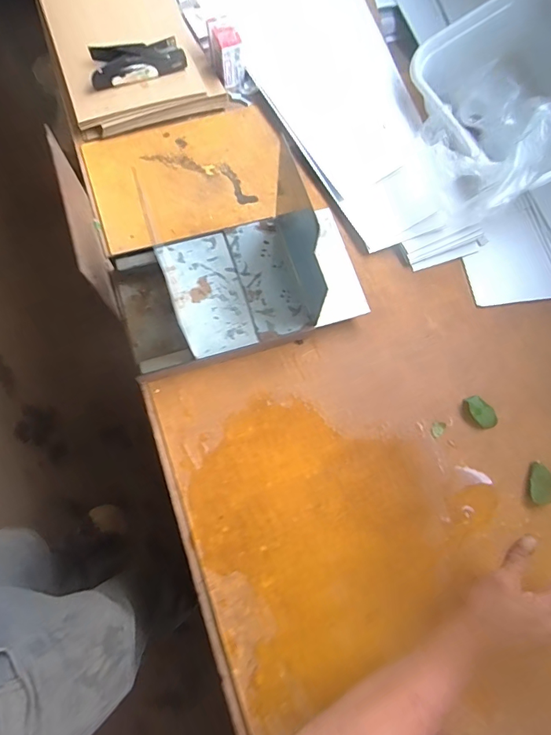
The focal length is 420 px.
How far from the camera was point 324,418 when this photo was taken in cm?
56.2

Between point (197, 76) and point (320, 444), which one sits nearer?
point (320, 444)

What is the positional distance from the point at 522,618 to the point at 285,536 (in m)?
0.26

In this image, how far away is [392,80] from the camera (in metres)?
0.69

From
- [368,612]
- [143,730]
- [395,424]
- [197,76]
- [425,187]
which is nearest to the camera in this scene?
[368,612]

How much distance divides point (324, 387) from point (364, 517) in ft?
0.57

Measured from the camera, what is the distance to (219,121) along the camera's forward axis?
0.70 metres

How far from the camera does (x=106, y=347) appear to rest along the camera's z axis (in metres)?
1.33

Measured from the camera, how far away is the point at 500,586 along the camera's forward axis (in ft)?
1.47

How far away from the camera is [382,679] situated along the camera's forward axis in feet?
1.26

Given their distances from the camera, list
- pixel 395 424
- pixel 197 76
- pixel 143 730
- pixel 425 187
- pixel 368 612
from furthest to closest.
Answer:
pixel 143 730, pixel 197 76, pixel 425 187, pixel 395 424, pixel 368 612

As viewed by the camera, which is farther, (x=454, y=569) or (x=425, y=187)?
(x=425, y=187)

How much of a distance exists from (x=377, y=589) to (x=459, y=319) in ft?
1.25

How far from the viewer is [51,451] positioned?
4.017 feet

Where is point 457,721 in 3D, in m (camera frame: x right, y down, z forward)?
(0.194, 0.378, 0.450)

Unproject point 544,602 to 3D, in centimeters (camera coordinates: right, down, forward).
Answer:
(28.2, 24.6, 44.1)

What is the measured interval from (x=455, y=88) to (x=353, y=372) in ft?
1.70

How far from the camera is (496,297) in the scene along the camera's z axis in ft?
2.03

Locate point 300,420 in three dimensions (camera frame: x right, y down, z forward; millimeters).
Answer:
(34, 71, 561)

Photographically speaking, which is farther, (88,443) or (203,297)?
(88,443)

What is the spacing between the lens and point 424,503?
1.751ft

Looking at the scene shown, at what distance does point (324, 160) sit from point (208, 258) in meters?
0.27

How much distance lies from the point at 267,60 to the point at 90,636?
0.98 metres
